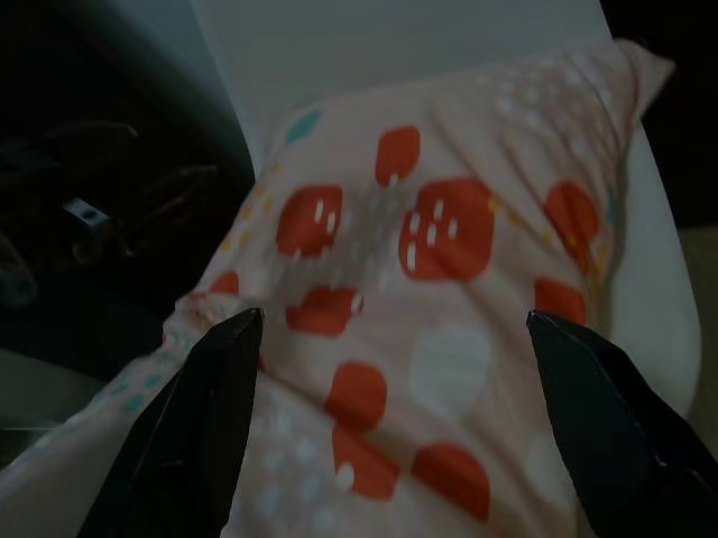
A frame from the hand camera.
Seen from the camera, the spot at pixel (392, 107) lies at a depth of 0.446 m.
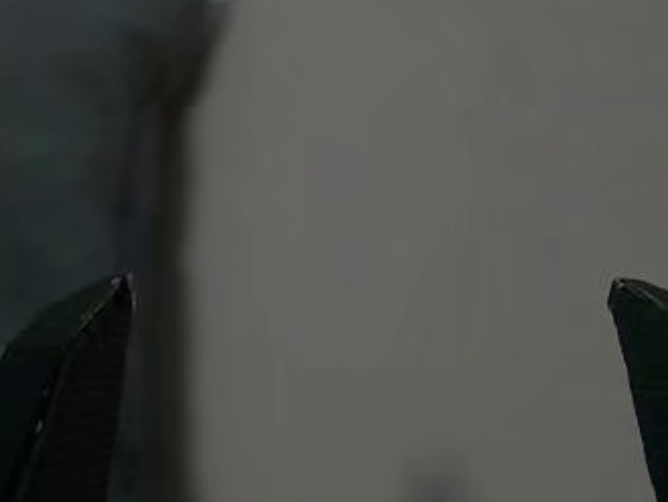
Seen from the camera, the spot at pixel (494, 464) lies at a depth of 0.185 m.
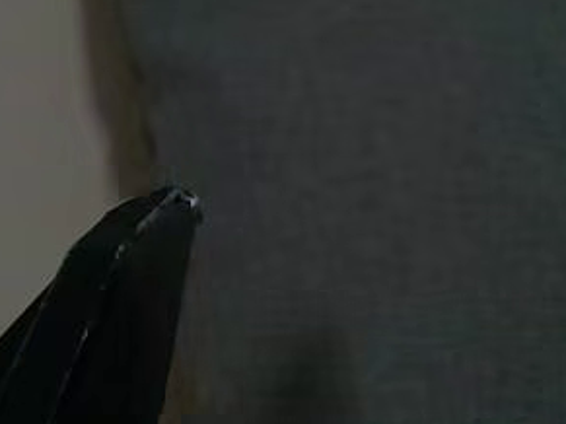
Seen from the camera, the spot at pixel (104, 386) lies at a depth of 0.082 m.
